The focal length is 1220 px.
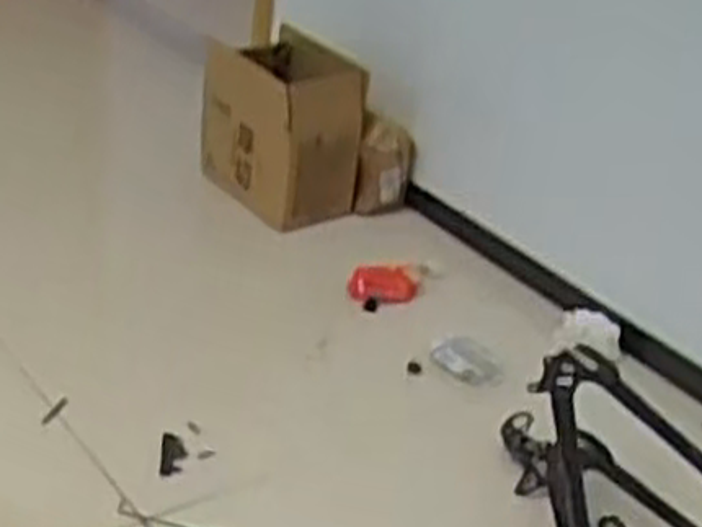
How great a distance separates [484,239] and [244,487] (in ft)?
2.216

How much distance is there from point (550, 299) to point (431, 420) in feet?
1.110

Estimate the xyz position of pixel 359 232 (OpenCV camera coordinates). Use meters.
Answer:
(0.013, -0.047, 1.896)

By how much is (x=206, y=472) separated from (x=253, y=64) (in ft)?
2.167

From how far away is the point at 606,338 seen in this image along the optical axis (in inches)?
69.57

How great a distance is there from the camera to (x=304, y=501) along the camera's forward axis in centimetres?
141.8

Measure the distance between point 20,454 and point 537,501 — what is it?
64.3 centimetres

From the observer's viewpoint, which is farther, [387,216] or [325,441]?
[387,216]

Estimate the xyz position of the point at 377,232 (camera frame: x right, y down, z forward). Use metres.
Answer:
(0.040, -0.046, 1.888)

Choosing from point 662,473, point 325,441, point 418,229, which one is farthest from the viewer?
point 418,229

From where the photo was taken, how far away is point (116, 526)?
52.75 inches

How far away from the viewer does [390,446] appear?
1.529 m

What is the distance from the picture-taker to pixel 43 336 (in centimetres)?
158.1

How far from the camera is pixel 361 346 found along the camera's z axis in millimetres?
1697

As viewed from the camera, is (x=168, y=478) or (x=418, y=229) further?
(x=418, y=229)

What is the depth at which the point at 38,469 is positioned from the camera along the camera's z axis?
149.1 centimetres

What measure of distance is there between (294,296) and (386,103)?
343 mm

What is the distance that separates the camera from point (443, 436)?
5.063 feet

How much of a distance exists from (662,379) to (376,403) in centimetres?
39.3

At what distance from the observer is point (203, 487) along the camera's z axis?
4.571ft

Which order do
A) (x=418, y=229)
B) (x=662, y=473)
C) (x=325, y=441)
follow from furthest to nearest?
1. (x=418, y=229)
2. (x=325, y=441)
3. (x=662, y=473)

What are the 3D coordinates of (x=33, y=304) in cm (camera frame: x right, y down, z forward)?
(-43.5, 5.5, 164.4)

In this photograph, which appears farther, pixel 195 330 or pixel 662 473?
pixel 195 330
